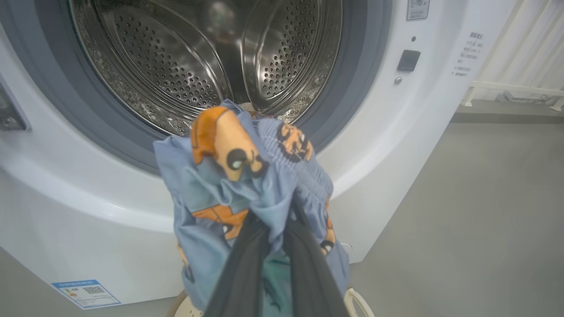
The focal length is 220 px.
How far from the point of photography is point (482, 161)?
3.684 feet

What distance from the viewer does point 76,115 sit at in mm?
196

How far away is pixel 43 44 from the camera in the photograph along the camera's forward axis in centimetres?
15.9

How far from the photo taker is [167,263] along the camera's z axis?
0.34m

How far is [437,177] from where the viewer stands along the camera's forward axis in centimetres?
94.2

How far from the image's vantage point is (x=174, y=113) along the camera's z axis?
1.817 ft

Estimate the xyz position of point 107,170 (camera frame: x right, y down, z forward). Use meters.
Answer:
(-0.196, 0.001, 0.240)

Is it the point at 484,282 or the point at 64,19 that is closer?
the point at 64,19

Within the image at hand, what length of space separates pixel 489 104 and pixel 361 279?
6.305ft

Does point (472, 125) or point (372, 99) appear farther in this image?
point (472, 125)

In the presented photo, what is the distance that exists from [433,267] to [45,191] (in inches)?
31.35

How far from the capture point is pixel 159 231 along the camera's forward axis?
0.945 ft

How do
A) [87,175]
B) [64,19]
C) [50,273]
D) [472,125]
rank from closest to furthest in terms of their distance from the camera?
[64,19] → [87,175] → [50,273] → [472,125]

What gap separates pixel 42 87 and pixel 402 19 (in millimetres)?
340

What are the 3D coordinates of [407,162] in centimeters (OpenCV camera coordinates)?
(18.6, -1.1, 31.5)

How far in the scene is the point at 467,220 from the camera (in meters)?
0.75

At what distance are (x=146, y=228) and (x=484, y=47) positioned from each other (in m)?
0.44

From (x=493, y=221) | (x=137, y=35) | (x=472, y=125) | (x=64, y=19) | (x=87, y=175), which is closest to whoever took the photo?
(x=64, y=19)

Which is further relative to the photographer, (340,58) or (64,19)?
(340,58)

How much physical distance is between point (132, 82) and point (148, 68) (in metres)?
0.05

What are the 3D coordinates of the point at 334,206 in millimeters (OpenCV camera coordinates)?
(83, 57, 333)

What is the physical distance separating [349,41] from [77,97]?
287mm

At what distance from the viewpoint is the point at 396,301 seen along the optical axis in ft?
1.60
